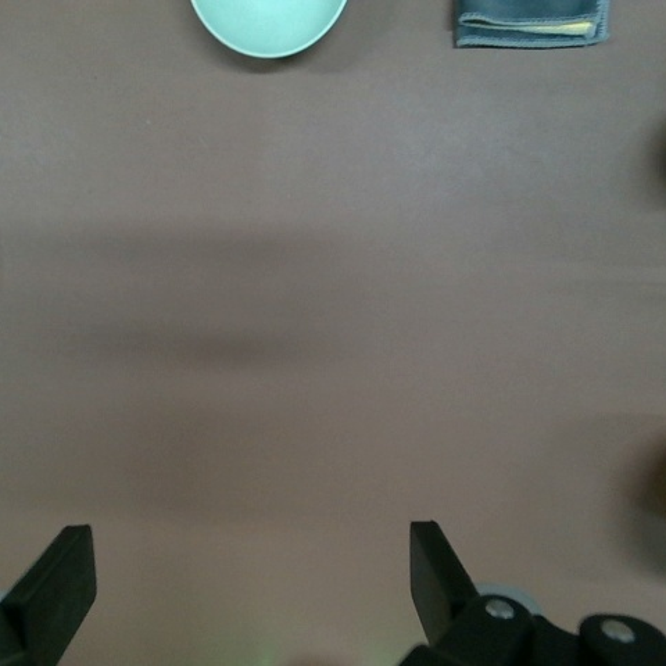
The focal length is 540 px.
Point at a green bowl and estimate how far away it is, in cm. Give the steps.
Location: (262, 28)
Opposite edges: (207, 29), (329, 29)
Size in pixels = 329 - 207 = 122 px
Physical size: about 10.1 cm
Depth = focal length * physical size / size in pixels = 540 * 10.1 / 122 = 44.7 cm
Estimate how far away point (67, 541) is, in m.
0.135
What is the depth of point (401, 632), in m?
0.632
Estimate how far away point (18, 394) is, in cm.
60.1
